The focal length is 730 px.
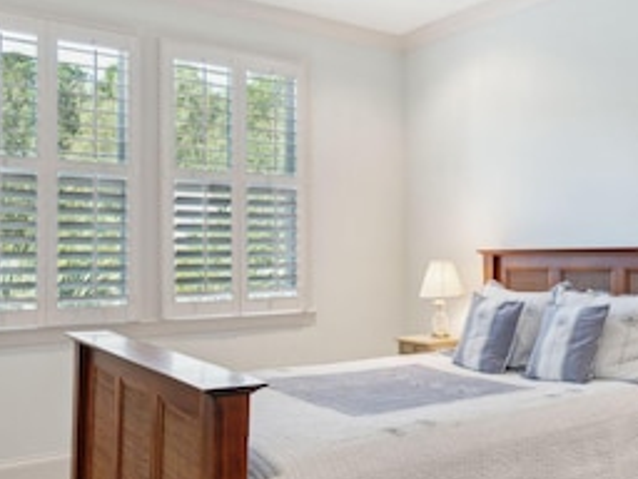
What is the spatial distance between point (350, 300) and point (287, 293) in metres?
0.48

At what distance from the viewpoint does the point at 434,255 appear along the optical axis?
16.9 ft

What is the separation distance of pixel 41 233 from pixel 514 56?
2837 millimetres

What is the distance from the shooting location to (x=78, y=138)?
440cm

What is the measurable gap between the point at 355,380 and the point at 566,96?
2.08m

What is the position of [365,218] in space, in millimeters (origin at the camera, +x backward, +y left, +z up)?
(-5300, -357, 147)

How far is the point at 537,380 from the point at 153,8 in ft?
10.2

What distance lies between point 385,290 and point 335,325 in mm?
476

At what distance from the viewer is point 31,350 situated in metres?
4.27

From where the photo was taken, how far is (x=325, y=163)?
16.9ft

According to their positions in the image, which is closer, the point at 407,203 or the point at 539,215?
the point at 539,215

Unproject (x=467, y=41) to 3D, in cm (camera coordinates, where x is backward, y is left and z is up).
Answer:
(-488, -101, 133)

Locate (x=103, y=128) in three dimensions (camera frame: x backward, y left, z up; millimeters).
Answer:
(-4470, 1120, 600)

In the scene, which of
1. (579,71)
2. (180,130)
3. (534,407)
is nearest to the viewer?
(534,407)

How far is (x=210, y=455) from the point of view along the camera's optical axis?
188 centimetres

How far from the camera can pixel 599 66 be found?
382cm

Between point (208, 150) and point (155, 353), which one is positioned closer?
point (155, 353)

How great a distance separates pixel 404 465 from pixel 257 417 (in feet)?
1.92

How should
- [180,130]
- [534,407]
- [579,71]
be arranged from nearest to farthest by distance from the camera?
1. [534,407]
2. [579,71]
3. [180,130]

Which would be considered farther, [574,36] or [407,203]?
[407,203]

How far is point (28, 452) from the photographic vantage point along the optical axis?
4257 millimetres

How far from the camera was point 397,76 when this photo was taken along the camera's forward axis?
18.1ft

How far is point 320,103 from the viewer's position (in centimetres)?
516
